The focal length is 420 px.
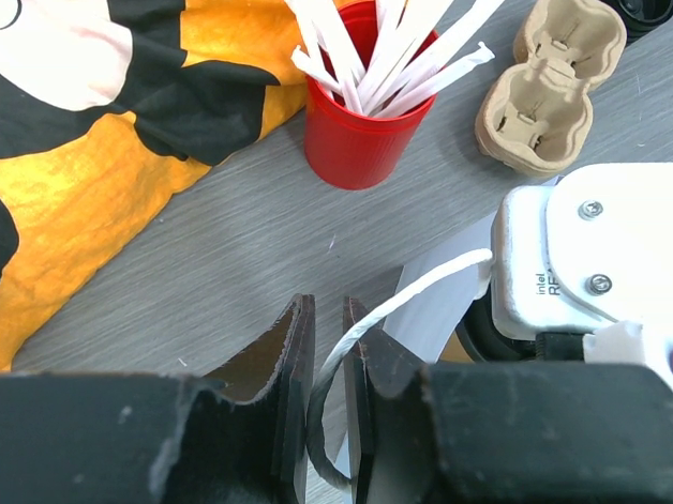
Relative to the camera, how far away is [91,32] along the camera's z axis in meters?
0.270

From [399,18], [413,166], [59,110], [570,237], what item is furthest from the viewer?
[413,166]

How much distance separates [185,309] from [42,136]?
0.197 m

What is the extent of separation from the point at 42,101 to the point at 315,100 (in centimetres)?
18.6

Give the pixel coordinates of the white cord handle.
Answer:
(421, 288)

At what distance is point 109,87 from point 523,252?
302 mm

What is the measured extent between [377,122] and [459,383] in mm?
295

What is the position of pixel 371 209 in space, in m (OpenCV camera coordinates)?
(0.037, -0.046, 0.454)

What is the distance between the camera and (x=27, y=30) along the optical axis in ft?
0.858

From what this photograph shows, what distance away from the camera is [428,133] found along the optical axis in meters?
0.477

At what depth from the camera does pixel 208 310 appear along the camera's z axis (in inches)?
16.49

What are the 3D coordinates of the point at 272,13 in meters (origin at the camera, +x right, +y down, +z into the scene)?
(-0.051, -0.192, 0.335)

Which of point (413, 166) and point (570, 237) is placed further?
point (413, 166)

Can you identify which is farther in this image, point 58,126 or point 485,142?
point 485,142

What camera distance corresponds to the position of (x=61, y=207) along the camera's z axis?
31.7 centimetres

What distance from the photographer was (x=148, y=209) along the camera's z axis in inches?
15.68

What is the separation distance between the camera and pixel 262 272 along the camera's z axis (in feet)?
1.413

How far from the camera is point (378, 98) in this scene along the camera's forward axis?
1.212 feet
